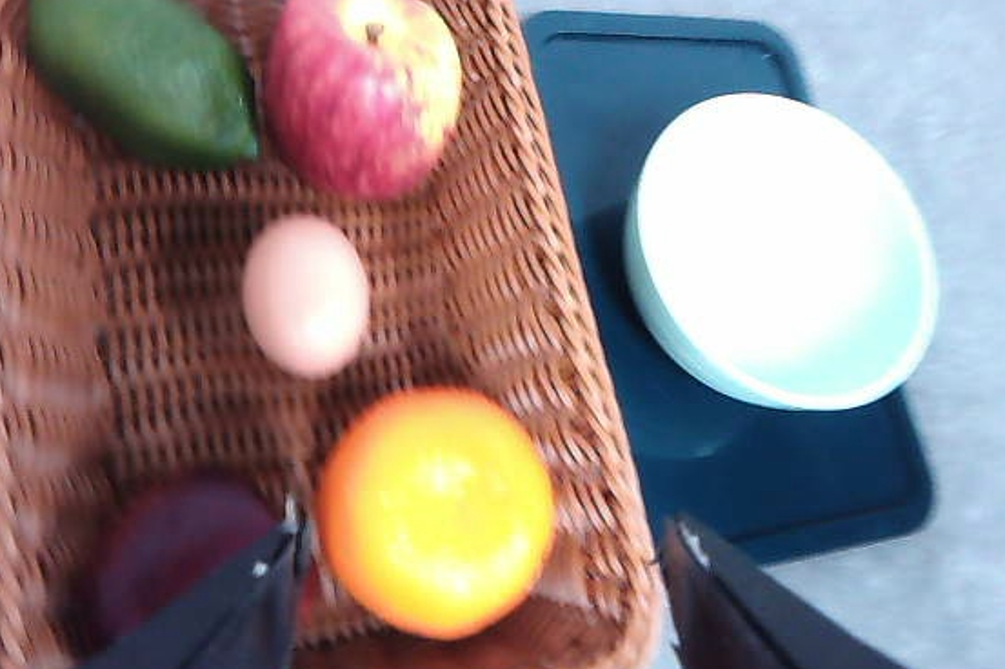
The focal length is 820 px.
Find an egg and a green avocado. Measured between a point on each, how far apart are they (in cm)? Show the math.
Egg: pixel (308, 286), depth: about 27.9 cm
Green avocado: pixel (126, 49), depth: about 27.0 cm
Offset across the image: about 9.5 cm
Depth offset = 27.9 - 27.0 = 0.9 cm
Straight-line distance = sqrt(offset across the image^2 + depth offset^2) = sqrt(9.5^2 + 0.9^2) = 9.5 cm
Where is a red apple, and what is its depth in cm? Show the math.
Position in the image: (364, 73)
Opposite edges: (266, 77), (459, 102)
Apparent span = sqrt((459 - 266)^2 + (102 - 77)^2) = 195 px
Actual span: about 6.7 cm
Depth = focal length * actual span / apparent span = 820 * 6.7 / 195 = 28.2 cm
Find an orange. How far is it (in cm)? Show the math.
Position in the image: (437, 508)
Opposite edges: (352, 425), (523, 596)
Apparent span = sqrt((523 - 352)^2 + (596 - 425)^2) = 242 px
Actual span: about 7.7 cm
Depth = focal length * actual span / apparent span = 820 * 7.7 / 242 = 26.1 cm
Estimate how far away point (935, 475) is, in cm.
40.6
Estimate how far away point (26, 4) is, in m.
0.28
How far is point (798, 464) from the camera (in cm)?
38.1
